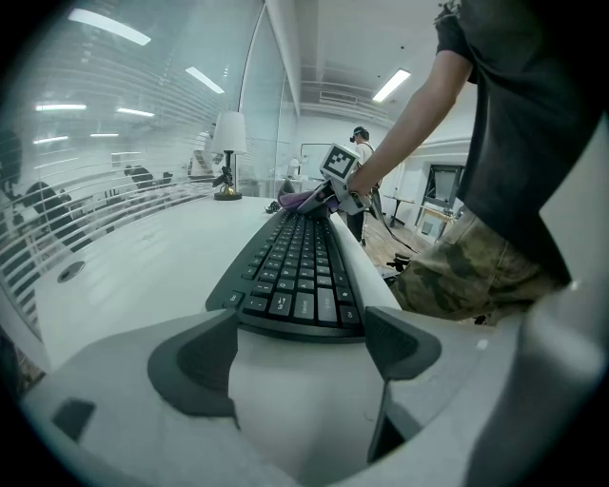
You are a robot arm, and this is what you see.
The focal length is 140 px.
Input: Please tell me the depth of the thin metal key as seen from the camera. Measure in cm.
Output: I can't spot any thin metal key.
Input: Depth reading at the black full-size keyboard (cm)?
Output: 14.4 centimeters
